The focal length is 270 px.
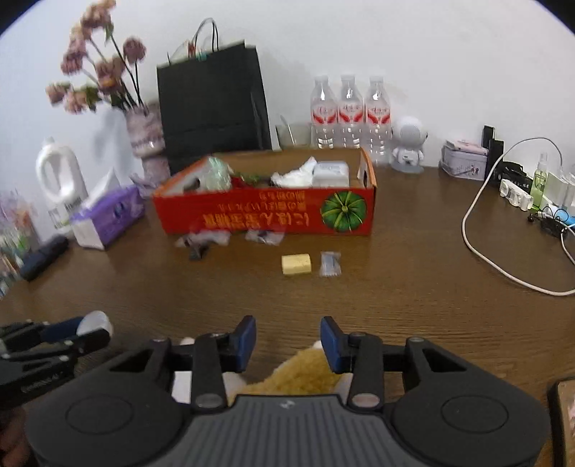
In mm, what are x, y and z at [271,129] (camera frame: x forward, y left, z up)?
(622, 45, 328)

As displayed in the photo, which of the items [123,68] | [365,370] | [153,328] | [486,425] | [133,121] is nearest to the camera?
[486,425]

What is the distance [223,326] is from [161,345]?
0.537ft

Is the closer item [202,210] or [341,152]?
[202,210]

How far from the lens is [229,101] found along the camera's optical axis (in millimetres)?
498

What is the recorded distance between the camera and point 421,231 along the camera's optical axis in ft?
1.119

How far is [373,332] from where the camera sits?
21.8cm

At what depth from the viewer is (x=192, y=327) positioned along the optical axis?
24.2 cm

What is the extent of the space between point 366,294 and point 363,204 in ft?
0.373

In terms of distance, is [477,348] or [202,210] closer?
[477,348]

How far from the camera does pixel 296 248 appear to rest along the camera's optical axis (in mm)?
331

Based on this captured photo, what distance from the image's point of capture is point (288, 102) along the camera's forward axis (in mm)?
574

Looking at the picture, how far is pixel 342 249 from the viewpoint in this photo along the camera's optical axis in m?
0.321

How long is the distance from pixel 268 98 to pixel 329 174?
1.035 feet

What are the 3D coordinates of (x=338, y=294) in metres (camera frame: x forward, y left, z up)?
(0.261, -0.049, -0.036)

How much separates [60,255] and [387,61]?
834mm

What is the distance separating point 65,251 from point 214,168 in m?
0.366

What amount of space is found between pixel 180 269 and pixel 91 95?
1.968ft

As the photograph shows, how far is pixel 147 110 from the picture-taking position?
53.8 centimetres

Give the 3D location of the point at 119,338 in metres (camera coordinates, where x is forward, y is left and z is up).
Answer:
(0.233, 0.180, -0.085)

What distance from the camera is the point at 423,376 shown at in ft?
0.209

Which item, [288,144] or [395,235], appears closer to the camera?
[395,235]

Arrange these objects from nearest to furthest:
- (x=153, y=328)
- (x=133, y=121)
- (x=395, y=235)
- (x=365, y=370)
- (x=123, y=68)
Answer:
1. (x=365, y=370)
2. (x=153, y=328)
3. (x=395, y=235)
4. (x=123, y=68)
5. (x=133, y=121)
